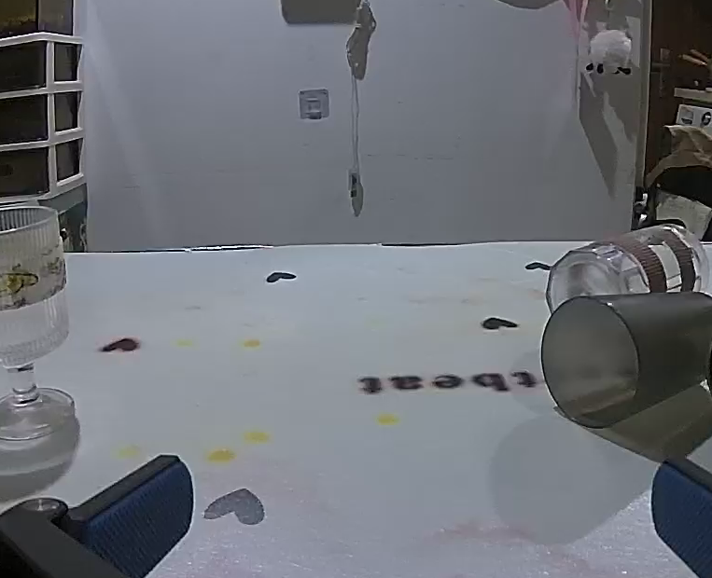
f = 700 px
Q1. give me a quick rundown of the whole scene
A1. A white table printed with hearts, yellow dots and some upside-down lettering stands in front of a pale wall with a socket on it. A ribbed stemmed glass stands on the left, and on the right a grey cup lies on its side in front of a clear container with brown bands, also tipped over. White-framed drawers are at the back left, and two blue gripper fingers show at the bottom.

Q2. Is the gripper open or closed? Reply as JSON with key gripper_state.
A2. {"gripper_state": "open"}

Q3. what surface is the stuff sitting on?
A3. White tabletop with printed hearts and lettering

Q4. Between the surface at (347, 375) and the grey cup @ (621, 357), what's the distance, in millimetres? Answer in JSON.
A4. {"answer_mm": 178}

Q5. Check: the grey cup @ (621, 357) nearer than 150 millimetres to camera? Answer in JSON.
A5. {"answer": false}

